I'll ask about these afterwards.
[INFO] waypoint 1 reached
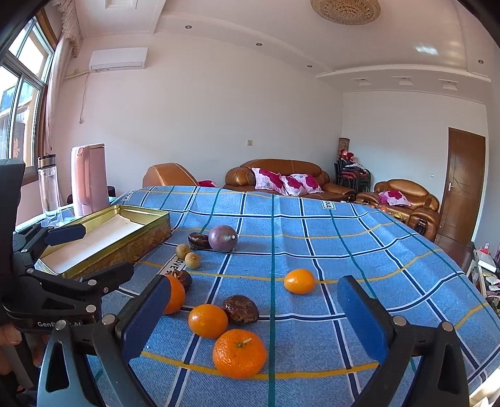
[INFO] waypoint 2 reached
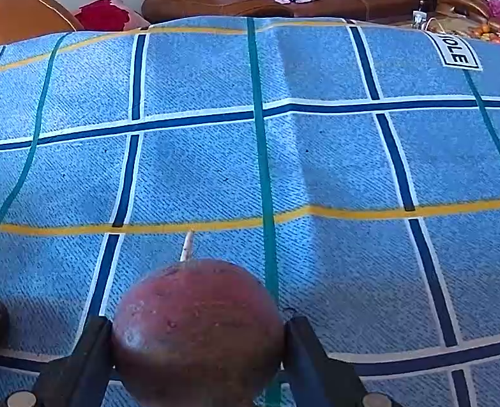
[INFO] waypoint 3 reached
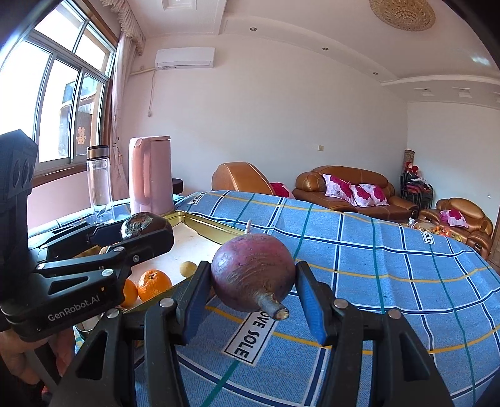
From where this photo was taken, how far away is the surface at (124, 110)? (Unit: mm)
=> 1878 millimetres.
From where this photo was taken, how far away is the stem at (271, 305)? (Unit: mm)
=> 84 millimetres.
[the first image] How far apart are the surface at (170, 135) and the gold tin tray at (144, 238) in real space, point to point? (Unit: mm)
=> 2463 millimetres.
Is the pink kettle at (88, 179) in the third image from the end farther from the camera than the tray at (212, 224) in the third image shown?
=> Yes.
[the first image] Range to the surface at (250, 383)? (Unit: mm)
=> 117 millimetres.
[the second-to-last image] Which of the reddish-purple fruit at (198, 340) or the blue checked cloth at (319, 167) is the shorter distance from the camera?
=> The reddish-purple fruit.
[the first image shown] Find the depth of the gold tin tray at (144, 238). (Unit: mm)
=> 318 millimetres.
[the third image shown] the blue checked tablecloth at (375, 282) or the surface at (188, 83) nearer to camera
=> The blue checked tablecloth at (375, 282).
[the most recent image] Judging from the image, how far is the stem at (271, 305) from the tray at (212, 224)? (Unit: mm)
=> 291 millimetres.
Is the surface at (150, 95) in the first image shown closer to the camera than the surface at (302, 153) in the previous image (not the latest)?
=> No.
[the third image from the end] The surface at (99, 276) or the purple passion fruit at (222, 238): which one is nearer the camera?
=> The surface at (99, 276).
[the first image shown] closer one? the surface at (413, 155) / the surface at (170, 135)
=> The surface at (170, 135).
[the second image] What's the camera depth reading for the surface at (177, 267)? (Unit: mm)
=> 108 millimetres.
